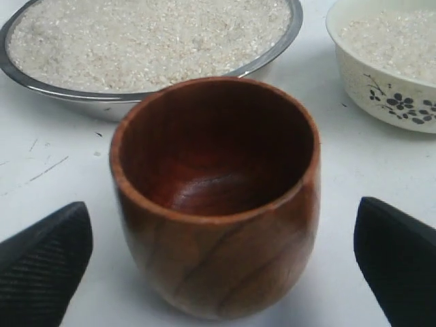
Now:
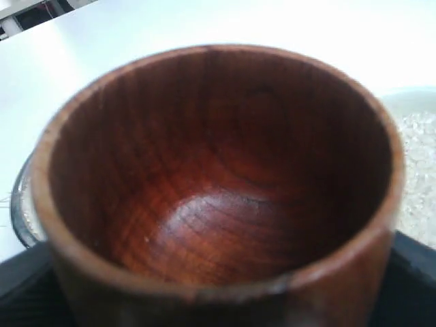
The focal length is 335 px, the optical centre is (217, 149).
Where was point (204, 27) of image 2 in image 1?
out of view
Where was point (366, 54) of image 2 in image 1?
out of view
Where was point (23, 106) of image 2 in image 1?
out of view
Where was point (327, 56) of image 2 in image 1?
out of view
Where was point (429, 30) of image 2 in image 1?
out of view
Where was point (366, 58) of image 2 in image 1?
out of view
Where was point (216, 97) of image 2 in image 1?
moved
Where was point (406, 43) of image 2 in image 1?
out of view
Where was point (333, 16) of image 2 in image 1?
out of view
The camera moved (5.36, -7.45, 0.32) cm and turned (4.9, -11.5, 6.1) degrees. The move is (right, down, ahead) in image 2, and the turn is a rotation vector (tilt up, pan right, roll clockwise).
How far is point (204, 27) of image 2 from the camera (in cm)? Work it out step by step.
In image 1: out of view, so can't triangulate
Estimated depth: about 53.4 cm
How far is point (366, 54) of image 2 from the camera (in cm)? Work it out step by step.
In image 1: out of view, so can't triangulate
Estimated depth: about 35.7 cm
